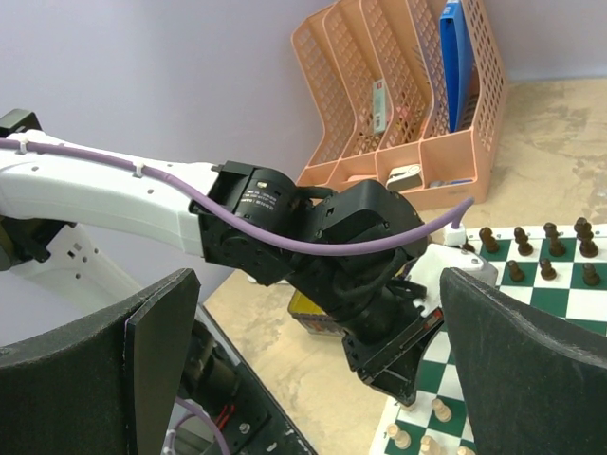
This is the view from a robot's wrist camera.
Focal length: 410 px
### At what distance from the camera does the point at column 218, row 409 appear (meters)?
0.576 meters

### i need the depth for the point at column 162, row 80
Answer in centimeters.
73.2 centimeters

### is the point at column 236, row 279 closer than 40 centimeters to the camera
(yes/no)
no

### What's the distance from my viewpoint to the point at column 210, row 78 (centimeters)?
77.1 centimeters

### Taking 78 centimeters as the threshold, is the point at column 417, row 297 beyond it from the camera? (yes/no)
no

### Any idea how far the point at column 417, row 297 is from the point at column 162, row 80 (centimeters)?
59.6 centimeters

